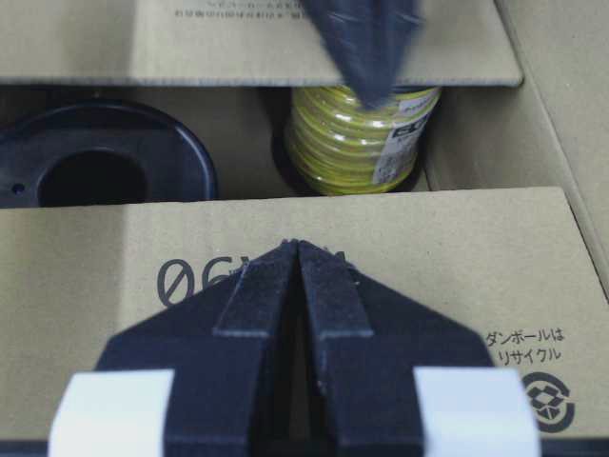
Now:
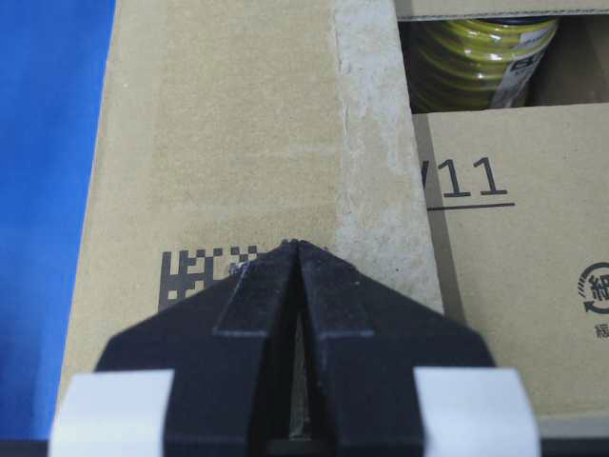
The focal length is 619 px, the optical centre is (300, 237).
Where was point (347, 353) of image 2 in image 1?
on the gripper
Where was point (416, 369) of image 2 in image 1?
on the gripper
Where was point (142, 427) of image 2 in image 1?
on the gripper
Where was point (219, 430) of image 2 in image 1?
on the gripper
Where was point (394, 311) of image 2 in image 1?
on the gripper
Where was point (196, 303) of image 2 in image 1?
on the gripper
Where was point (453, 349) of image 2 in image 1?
on the gripper
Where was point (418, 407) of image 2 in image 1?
on the gripper
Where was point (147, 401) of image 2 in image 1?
on the gripper
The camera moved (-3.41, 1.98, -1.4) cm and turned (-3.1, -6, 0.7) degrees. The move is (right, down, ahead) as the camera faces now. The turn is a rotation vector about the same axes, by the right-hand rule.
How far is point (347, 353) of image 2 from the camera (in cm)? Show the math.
Same point in image 1: it moves with the camera, so can't triangulate
Depth by eye: about 9.1 cm
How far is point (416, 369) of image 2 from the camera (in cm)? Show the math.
Same point in image 1: it moves with the camera, so can't triangulate
Depth by eye: about 8.4 cm
